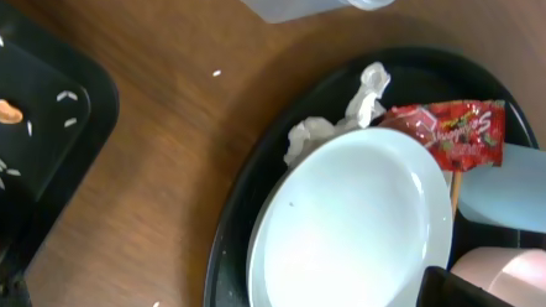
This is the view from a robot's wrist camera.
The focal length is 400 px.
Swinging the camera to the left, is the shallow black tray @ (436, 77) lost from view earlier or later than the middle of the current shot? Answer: Earlier.
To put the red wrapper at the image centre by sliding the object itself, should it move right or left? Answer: Left.
